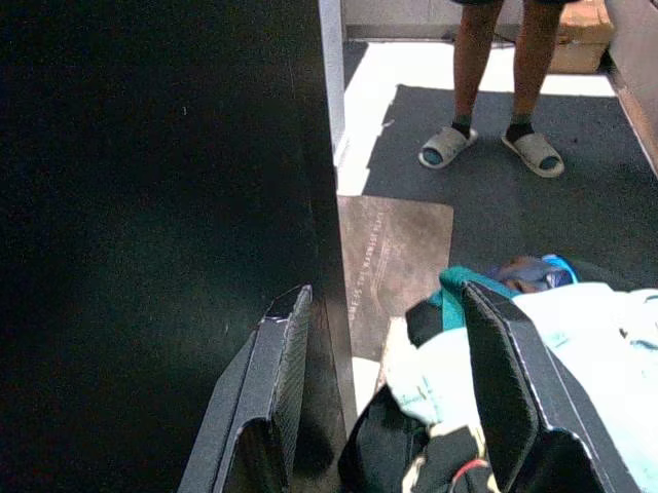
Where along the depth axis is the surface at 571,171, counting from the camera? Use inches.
46.6 in
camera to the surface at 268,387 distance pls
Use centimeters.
7.3 cm
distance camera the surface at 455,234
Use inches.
41.4 in
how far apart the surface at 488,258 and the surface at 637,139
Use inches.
27.6 in
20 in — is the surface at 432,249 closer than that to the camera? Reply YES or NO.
NO
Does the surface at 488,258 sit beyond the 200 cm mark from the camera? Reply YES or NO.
NO
